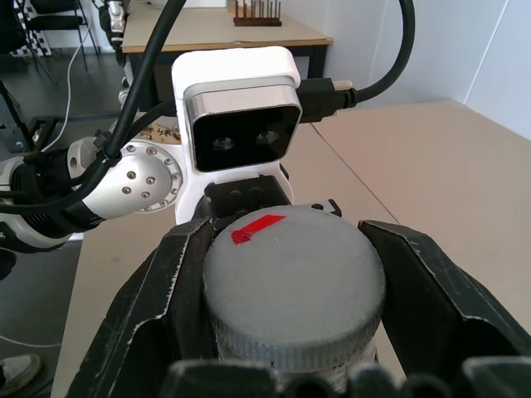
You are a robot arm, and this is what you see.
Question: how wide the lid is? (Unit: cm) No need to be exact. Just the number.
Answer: 4

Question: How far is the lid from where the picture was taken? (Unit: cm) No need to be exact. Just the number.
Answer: 8

